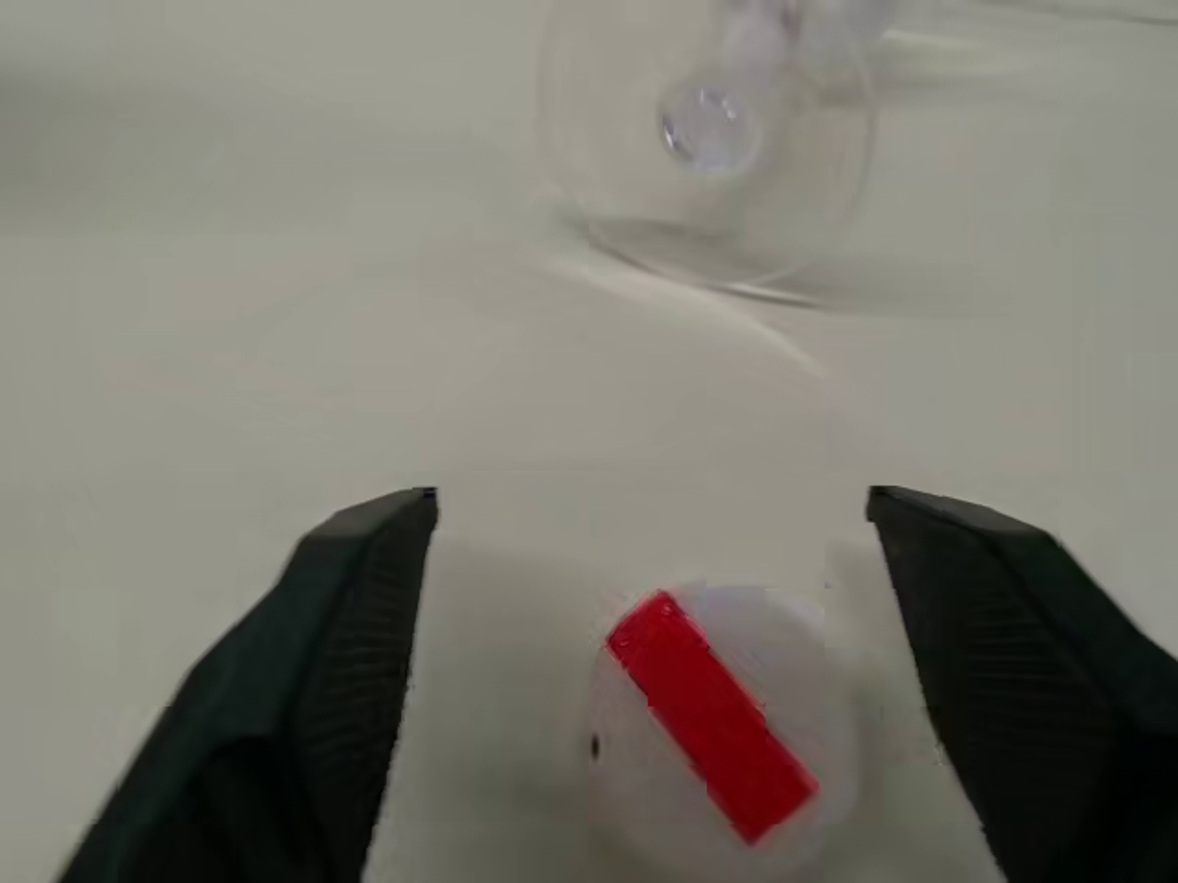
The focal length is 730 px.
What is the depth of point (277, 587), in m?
0.068
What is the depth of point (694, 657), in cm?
10.2
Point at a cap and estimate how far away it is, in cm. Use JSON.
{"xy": [718, 714], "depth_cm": 9.7}
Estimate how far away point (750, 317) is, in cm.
16.9
